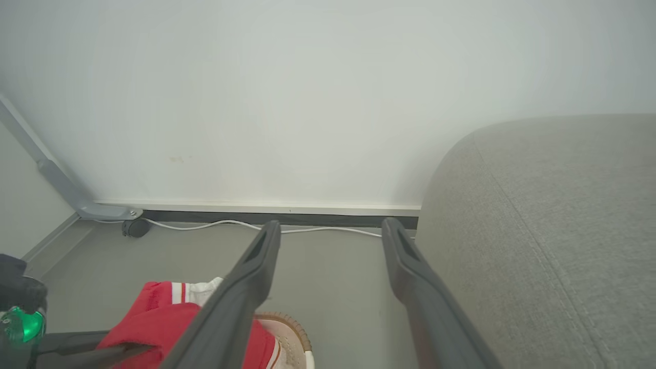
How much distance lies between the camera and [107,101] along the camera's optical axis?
53.6 centimetres

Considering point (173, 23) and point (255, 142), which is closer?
point (173, 23)

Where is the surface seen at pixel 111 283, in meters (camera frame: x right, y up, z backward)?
(-0.540, -0.198, -0.614)

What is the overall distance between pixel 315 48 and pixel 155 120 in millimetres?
396

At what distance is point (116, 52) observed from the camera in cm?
46.3

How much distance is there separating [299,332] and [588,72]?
599 millimetres

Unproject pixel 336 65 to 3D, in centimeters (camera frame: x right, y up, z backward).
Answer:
(1.5, 23.9, -43.4)

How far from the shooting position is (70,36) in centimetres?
45.1

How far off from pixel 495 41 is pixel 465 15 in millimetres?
64

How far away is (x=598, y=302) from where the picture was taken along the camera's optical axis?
0.14 m

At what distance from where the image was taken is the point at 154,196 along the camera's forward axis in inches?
28.61

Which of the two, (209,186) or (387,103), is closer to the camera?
(387,103)

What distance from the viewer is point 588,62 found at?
1.226ft

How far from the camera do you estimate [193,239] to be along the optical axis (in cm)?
70.7

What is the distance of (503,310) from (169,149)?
696 millimetres

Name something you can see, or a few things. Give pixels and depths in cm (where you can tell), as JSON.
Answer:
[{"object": "white cable", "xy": [217, 223]}, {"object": "grey metal strut", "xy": [61, 184], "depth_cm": 66.9}, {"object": "clothing", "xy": [148, 323], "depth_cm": 21.1}]

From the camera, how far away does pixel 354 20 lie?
0.39 m

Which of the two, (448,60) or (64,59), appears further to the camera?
(64,59)
